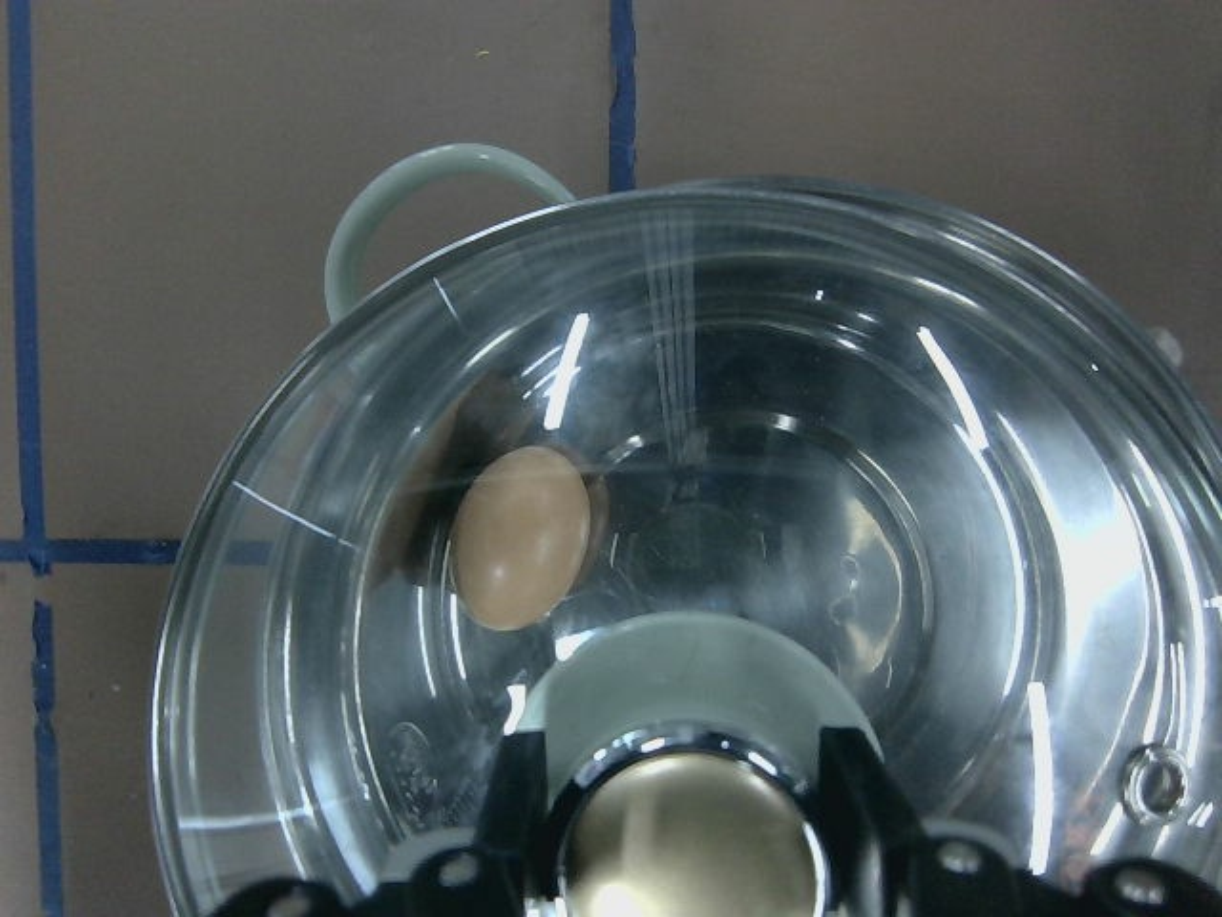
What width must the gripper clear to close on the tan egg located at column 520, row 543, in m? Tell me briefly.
Edge to edge, the tan egg located at column 520, row 543 spans 0.041 m.
